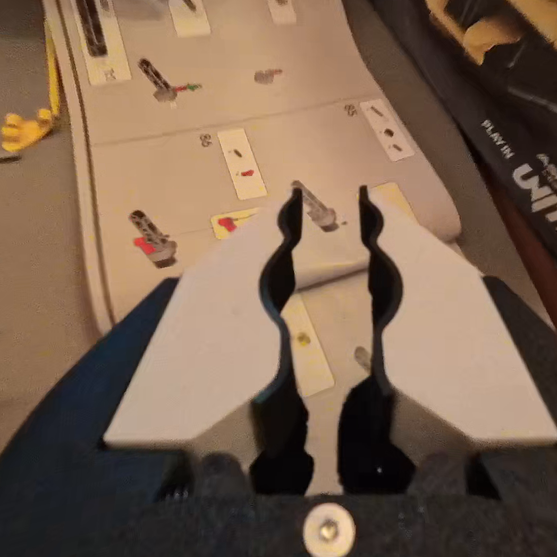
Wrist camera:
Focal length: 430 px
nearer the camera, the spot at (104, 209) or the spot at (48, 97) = The spot at (104, 209)
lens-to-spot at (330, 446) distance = 20.5 cm
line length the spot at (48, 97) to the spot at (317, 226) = 18.8 cm
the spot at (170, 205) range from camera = 22.7 cm
